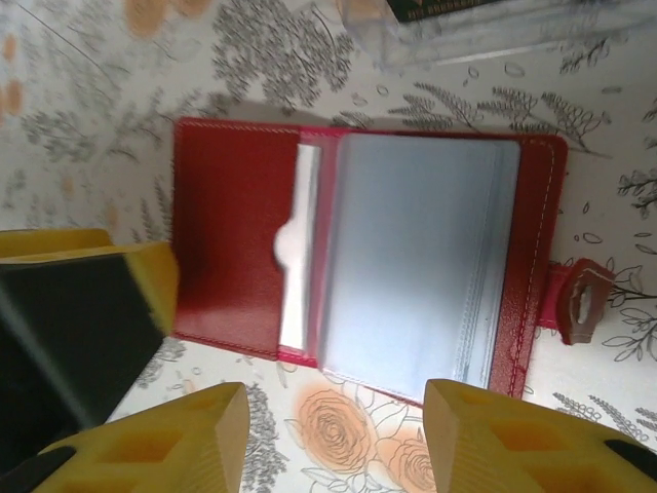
I'd like to know which is nearer the camera: the spot at [535, 256] or the card holder at [226, 236].
spot at [535, 256]
Camera-to-spot at [547, 103] range, in mm? Just the number.
128
how far apart the spot at [547, 103] and the card holder at [226, 236]
In mm, please. Just the number.
138
Say the depth of the spot at [48, 424]. In mm, please. Just the number.
126
